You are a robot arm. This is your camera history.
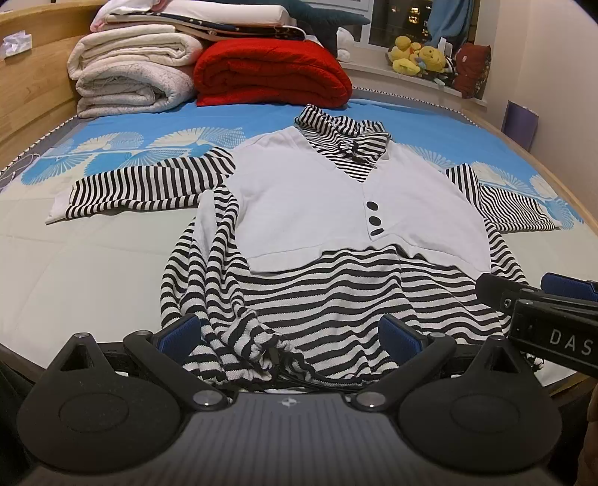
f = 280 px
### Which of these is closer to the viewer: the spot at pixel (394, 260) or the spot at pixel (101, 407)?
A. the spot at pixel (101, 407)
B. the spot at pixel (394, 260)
A. the spot at pixel (101, 407)

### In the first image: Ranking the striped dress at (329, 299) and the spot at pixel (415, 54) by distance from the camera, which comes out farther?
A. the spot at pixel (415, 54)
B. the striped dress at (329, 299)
A. the spot at pixel (415, 54)

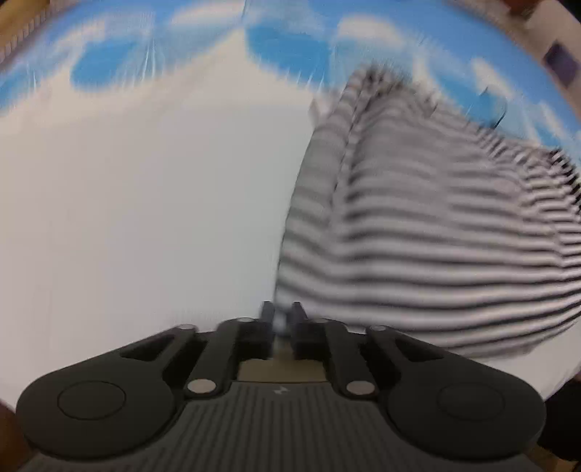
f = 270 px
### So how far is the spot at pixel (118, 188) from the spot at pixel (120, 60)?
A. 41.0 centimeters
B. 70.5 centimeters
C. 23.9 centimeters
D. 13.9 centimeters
C. 23.9 centimeters

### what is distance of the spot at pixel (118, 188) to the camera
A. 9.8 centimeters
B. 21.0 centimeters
B. 21.0 centimeters

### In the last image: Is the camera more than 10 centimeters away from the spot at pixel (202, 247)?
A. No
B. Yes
B. Yes

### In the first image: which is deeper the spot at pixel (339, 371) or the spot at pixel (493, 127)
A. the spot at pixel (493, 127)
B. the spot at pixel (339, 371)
A. the spot at pixel (493, 127)

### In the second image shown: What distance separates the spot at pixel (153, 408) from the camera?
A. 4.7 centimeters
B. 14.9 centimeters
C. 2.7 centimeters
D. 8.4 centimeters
A. 4.7 centimeters

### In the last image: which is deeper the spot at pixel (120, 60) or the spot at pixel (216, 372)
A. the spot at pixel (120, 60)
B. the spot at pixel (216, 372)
A. the spot at pixel (120, 60)

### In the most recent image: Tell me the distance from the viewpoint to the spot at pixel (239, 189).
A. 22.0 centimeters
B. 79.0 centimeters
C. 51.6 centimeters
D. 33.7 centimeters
A. 22.0 centimeters

